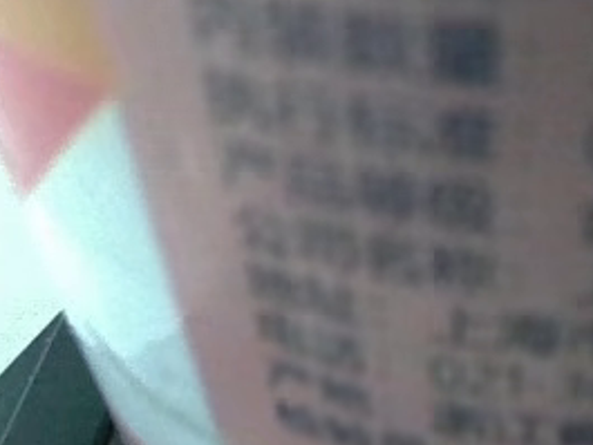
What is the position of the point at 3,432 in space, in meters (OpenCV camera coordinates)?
(-0.021, 0.015, 0.069)

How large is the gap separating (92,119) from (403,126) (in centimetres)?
1.8

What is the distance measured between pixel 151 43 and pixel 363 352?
0.068 feet

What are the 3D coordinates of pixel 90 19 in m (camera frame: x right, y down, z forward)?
(-0.011, -0.011, 0.047)

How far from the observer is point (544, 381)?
0.049 metres

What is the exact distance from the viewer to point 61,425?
2.73 inches

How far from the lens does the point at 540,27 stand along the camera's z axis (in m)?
0.039

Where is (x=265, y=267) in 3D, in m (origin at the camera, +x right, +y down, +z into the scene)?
(-0.002, 0.002, 0.051)

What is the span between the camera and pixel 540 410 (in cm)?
5.1

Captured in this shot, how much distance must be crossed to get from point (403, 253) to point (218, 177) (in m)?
0.011

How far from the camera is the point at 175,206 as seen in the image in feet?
0.168

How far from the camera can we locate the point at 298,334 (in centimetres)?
5.3

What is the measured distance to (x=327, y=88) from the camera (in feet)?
0.141

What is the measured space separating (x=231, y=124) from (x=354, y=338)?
1.4 centimetres

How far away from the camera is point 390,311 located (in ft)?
0.161

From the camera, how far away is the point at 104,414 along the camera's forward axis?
2.71 inches
